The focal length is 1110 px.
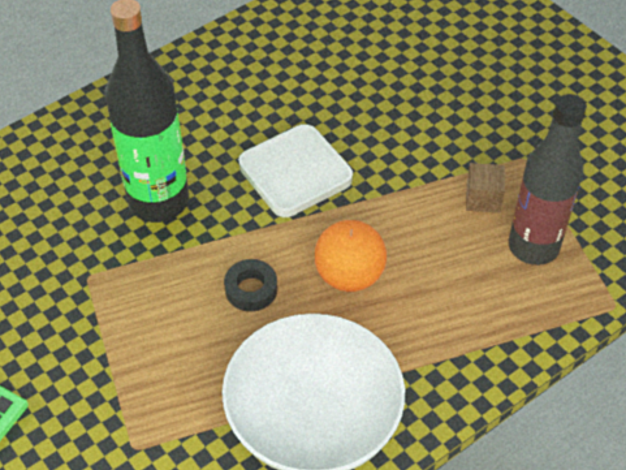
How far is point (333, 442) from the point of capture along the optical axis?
114.2 centimetres

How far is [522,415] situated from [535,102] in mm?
906

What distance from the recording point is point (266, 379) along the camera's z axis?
1.17m

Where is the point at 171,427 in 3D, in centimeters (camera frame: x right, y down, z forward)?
(-14.9, 20.3, 115.5)

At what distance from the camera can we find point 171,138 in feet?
4.03

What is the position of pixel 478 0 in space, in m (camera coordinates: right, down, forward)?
(0.230, -0.327, 1.564)

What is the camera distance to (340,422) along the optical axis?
1.16 metres

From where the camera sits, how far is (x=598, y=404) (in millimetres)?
2190

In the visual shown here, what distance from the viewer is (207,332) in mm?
1227

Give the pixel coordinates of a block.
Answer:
(484, 188)

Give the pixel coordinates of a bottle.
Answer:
(145,123)

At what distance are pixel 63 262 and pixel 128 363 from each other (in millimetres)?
166

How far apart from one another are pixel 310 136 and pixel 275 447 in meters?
0.44

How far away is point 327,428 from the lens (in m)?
1.15

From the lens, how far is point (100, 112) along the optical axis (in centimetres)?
143.5
